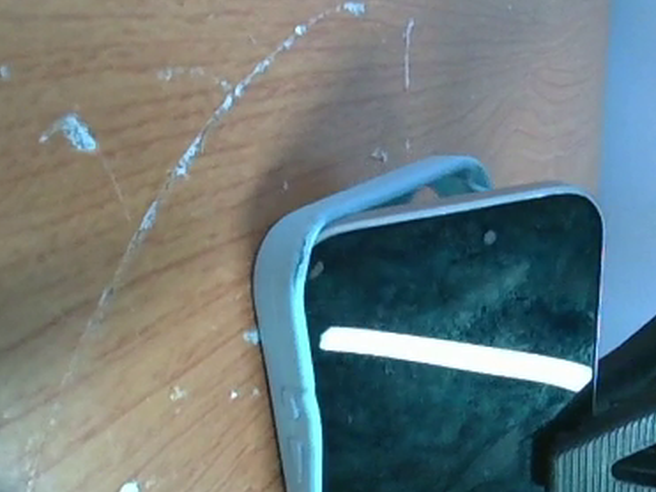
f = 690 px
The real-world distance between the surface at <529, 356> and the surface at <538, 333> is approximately 0.6cm.
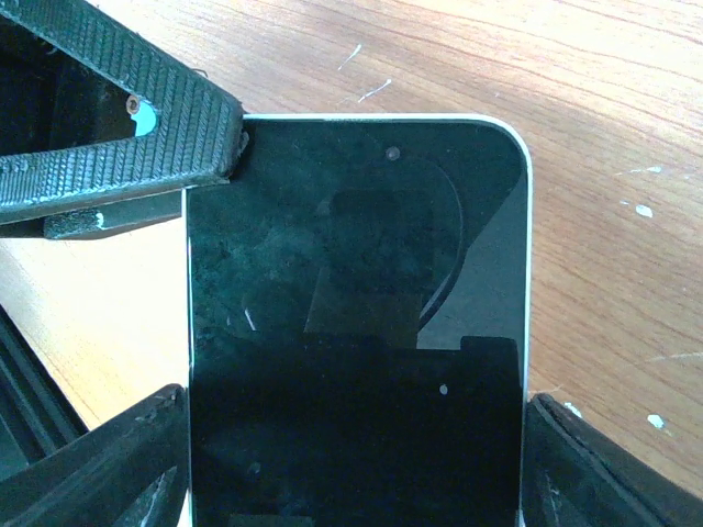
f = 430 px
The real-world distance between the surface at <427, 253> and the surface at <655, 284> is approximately 12.8cm.
